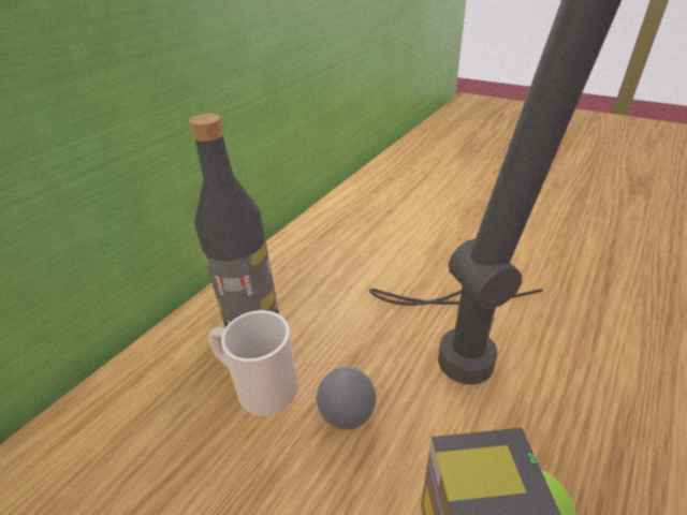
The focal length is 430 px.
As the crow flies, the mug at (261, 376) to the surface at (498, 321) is 34.1 centimetres.
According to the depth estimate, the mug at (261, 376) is 46.2 centimetres from the camera.
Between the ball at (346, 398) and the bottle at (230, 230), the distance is 21.8 centimetres.
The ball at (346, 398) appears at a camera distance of 45.0 centimetres.
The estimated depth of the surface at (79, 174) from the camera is 49.1 centimetres.
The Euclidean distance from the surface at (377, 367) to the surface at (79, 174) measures 41.9 centimetres.
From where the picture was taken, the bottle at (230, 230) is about 47.4 centimetres away.
